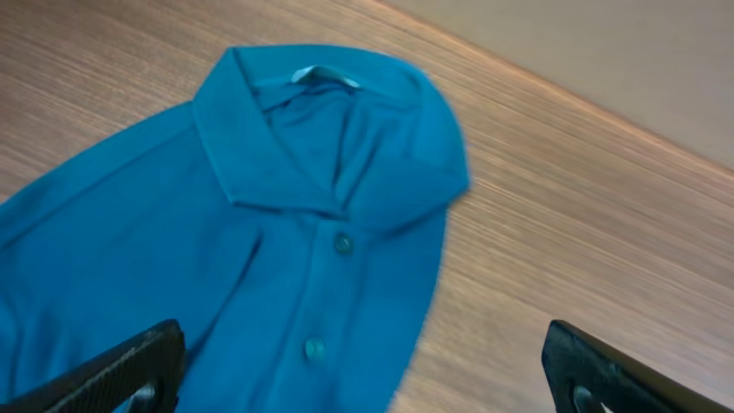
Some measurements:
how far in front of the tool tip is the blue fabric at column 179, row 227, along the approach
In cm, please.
12.8
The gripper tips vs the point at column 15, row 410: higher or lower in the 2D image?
higher
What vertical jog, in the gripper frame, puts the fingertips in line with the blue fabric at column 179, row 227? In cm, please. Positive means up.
-4.0
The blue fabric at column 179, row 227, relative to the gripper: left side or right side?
left
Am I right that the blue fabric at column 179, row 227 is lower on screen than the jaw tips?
no
